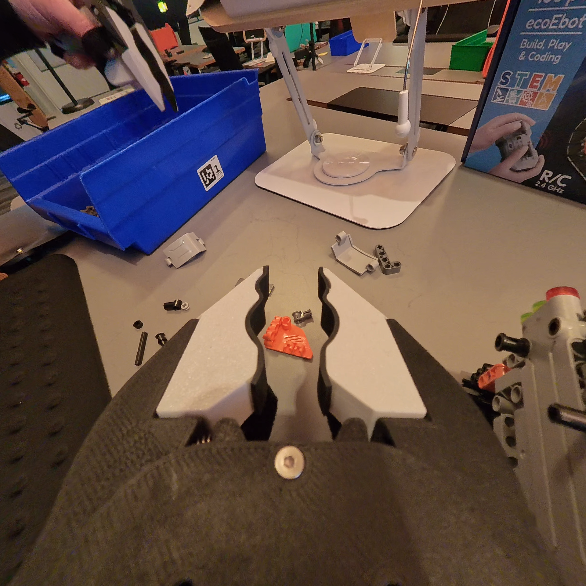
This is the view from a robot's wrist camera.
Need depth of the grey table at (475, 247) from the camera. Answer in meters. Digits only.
0.219
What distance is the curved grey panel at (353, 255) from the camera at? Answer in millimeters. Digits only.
237
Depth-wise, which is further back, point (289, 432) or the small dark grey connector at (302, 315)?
small dark grey connector at (302, 315)
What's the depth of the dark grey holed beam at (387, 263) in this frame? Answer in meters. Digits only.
0.218
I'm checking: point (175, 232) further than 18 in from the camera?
No.
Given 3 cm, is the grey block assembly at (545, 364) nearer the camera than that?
No.
